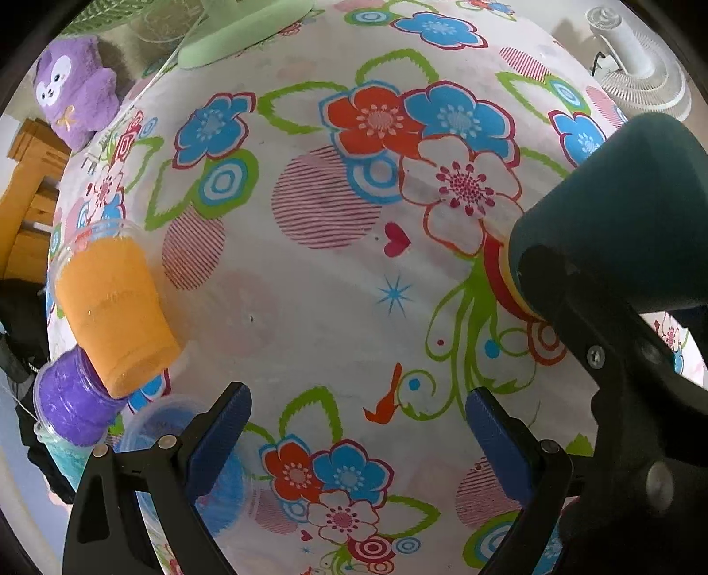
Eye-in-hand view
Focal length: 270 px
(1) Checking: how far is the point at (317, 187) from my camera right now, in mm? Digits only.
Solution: 141
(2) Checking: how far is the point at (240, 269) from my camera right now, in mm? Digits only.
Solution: 140
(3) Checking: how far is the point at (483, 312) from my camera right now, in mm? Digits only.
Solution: 122
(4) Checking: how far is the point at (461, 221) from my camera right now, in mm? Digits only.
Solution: 130
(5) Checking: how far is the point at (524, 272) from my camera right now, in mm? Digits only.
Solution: 74
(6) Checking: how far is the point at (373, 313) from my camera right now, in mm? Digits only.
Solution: 128
